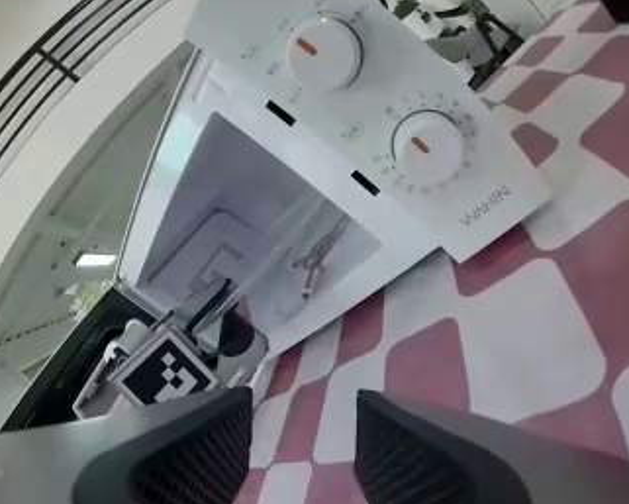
what is distance of pixel (189, 171) to the camera
Somewhere near 0.228 metres.
what is distance of pixel (353, 89) to the camera
Somewhere near 0.143 metres.
what is distance of pixel (261, 120) to the camera
Somewhere near 0.192 metres.
